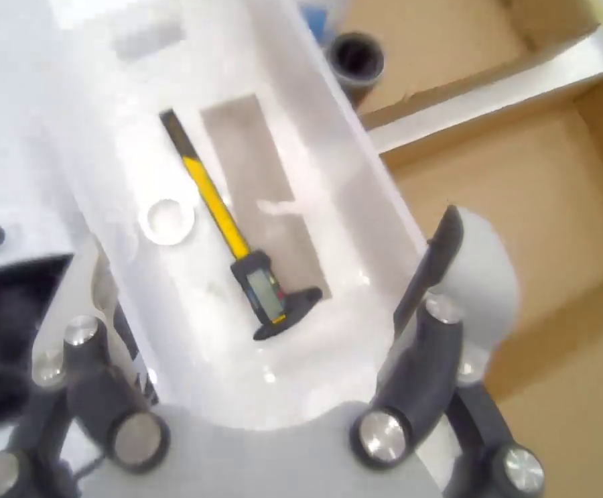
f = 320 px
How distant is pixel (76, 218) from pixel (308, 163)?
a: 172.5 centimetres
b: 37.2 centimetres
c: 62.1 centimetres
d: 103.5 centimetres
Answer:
c
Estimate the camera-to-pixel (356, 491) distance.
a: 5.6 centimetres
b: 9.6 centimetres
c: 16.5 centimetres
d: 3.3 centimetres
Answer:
a
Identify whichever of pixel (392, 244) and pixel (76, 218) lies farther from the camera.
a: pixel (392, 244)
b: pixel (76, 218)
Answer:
b
